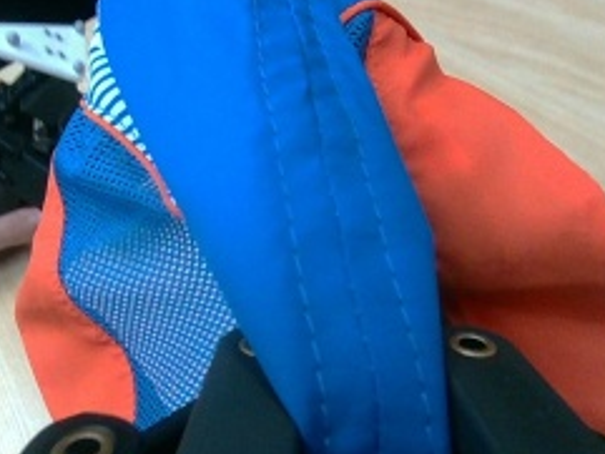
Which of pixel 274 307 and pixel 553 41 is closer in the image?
pixel 274 307

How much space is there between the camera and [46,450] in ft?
0.20

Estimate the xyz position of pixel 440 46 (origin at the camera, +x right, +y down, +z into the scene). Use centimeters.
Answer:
(11.0, -14.5, 44.3)

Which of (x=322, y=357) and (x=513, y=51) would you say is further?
(x=513, y=51)

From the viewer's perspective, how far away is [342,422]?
6.7 centimetres

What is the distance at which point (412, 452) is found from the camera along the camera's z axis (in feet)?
0.22

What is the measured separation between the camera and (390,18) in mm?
124

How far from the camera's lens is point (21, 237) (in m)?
0.35

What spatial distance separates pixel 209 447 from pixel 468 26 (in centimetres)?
46.0

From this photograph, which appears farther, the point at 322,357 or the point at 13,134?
the point at 13,134

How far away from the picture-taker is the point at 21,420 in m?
0.30

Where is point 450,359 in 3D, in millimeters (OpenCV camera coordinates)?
(20, 18, 75)

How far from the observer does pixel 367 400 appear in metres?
0.07

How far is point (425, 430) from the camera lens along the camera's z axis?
0.221ft

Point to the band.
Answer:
[340, 249]
